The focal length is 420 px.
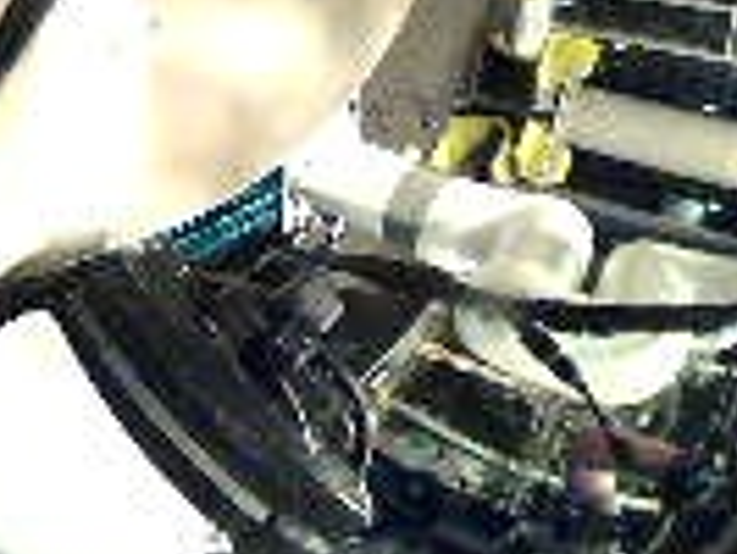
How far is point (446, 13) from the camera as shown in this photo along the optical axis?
2.151m

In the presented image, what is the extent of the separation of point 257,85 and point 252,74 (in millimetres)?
12

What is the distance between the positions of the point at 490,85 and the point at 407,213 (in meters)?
3.208

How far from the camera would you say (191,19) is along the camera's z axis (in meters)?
0.212

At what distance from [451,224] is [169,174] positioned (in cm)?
27.3

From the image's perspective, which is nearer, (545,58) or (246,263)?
(246,263)

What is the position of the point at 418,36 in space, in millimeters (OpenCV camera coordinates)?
(314, -1161, 1989)

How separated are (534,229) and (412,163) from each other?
0.149 m

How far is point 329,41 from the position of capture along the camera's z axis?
13.31 inches

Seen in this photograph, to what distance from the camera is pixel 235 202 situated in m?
0.450

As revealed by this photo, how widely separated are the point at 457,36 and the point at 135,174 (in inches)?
104.75

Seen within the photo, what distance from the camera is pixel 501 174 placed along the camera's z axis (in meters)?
3.037

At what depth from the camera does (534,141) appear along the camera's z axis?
11.274ft

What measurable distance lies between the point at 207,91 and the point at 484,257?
0.300 metres

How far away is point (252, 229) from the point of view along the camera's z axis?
1.641 feet

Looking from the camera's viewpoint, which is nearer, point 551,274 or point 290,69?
point 290,69

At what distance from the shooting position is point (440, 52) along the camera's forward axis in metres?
2.298

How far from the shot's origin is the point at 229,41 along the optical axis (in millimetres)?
248

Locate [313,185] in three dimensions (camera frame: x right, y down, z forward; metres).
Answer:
(-0.061, -0.101, 0.491)

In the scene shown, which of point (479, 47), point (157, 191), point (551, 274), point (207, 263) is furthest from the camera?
point (479, 47)

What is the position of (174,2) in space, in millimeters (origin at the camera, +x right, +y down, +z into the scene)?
(-112, -152, 194)

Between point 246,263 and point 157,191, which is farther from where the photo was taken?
point 246,263

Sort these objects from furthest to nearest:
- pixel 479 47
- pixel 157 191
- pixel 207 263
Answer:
pixel 479 47, pixel 207 263, pixel 157 191
